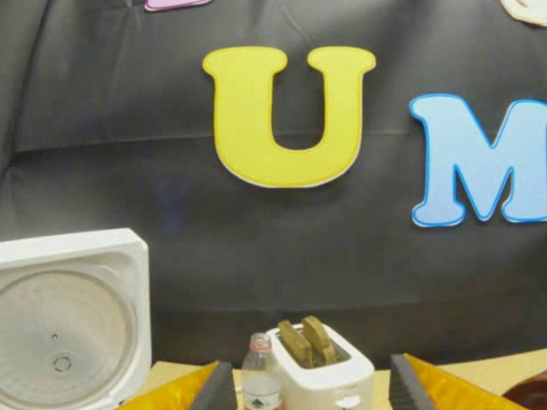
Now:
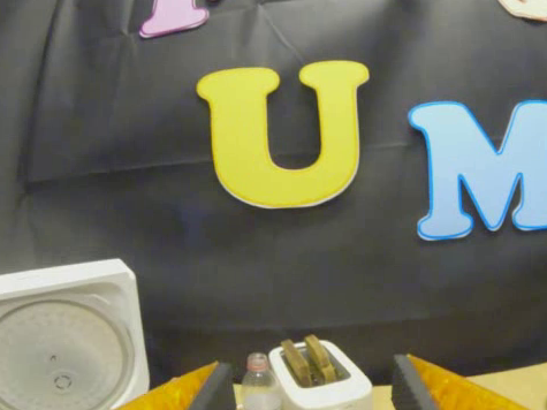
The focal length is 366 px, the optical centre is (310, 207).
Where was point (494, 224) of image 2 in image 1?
[485, 214]
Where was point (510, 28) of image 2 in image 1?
[511, 30]
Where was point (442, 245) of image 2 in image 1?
[435, 233]
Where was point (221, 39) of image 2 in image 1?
[229, 18]
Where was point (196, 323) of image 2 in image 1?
[188, 303]
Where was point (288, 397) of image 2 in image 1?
[290, 378]
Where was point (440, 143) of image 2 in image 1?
[438, 133]
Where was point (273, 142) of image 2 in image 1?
[276, 121]
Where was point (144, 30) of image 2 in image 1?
[149, 4]
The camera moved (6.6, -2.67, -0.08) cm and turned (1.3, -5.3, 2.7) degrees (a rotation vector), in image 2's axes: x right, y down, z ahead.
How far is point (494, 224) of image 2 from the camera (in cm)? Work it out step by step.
In image 1: (485, 214)
Lens distortion: too large to triangulate
Estimated depth ~ 73.0 cm
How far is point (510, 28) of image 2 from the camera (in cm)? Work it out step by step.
In image 1: (511, 30)
Lens distortion: too large to triangulate
Estimated depth ~ 67.9 cm
